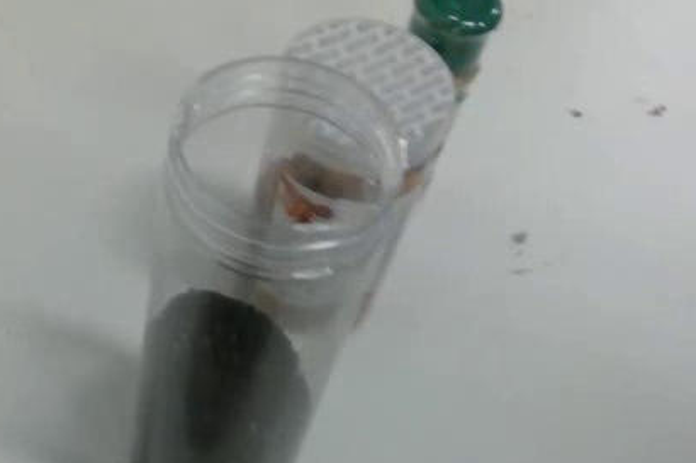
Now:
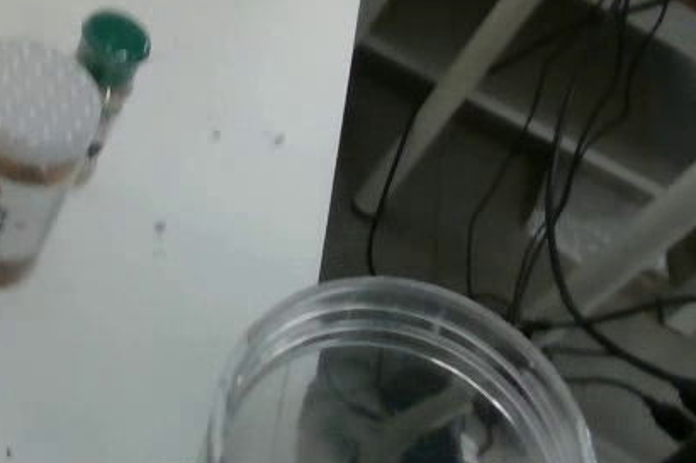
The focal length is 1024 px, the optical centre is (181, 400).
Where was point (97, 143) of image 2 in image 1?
[442, 139]
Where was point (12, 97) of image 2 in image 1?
[342, 92]
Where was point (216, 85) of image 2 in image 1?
[570, 54]
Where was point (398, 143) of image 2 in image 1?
out of view
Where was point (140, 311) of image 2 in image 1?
[507, 344]
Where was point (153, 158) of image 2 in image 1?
[501, 152]
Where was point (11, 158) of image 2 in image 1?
[344, 170]
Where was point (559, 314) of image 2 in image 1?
out of view
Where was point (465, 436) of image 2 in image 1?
out of view
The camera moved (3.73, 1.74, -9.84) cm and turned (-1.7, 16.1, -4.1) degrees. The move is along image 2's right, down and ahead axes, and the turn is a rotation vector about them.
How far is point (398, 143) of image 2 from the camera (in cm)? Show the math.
In image 1: out of view, so can't triangulate
Estimated depth ≈ 137.4 cm
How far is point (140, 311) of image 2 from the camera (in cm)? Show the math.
In image 1: (507, 344)
Lens distortion: small
Without the rotation = (507, 344) rotated by (1.7, -16.1, 4.1) degrees = (213, 329)
Disparity in x = 213 - 140 = 73 px
Pixels from centre = 213 - 181 = 32 px
Depth = (focal length × move right - pixels from centre × move ahead) / disparity = (1024 × 3.73 - 32 × (-9.84)) / 73 = (3819.52 - (-314.88)) / 73 = 4134.4 / 73 = 56.6 cm
